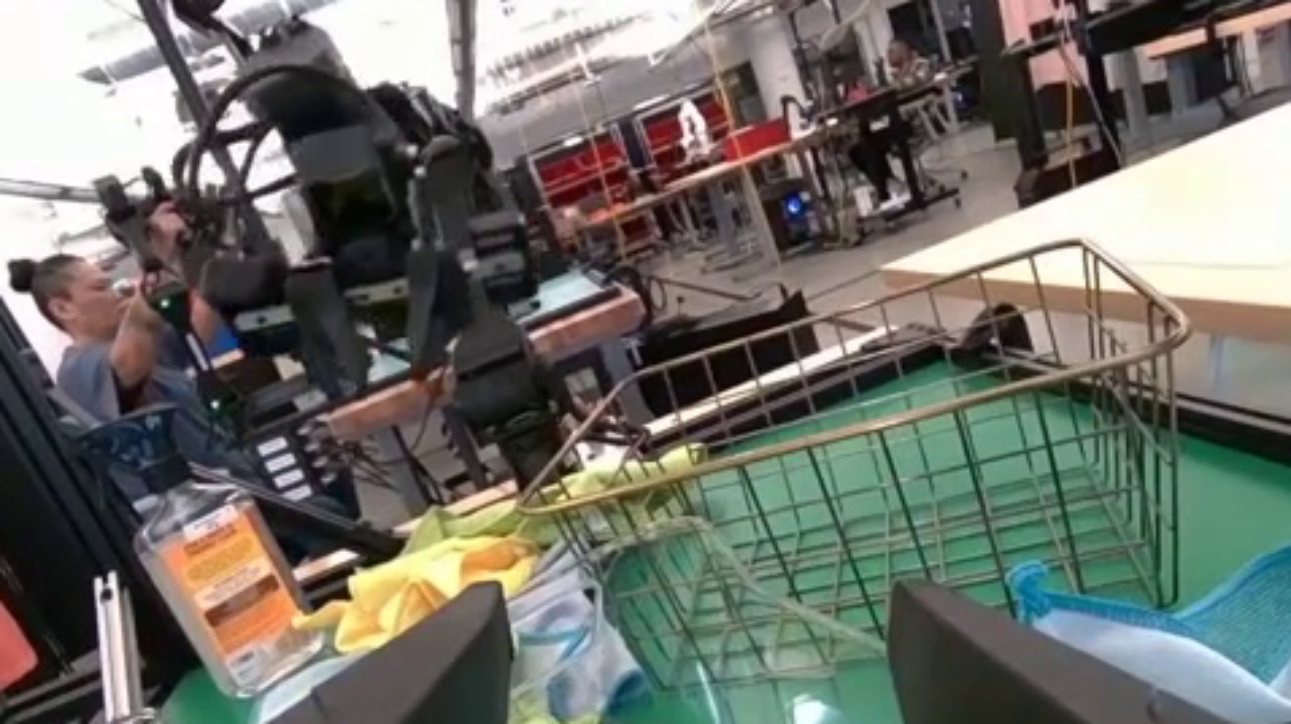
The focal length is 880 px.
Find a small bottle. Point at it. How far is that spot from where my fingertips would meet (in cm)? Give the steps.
Where the fingertips would meet: at (712, 631), depth ≈ 10.9 cm
Small bottle: at (209, 555), depth ≈ 63.8 cm
Forward = object depth − fingertip depth = 63.8 − 10.9 = 52.9 cm
Right of the fingertips ≈ -31.5 cm
Down from the fingertips ≈ 3.5 cm
Straight-line distance = √(forward² + right² + down²) = √(52.9² + (-31.5)² + 3.5²) = 61.7 cm
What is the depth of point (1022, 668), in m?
0.078
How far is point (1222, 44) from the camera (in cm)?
342.5
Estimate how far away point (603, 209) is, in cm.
511.0
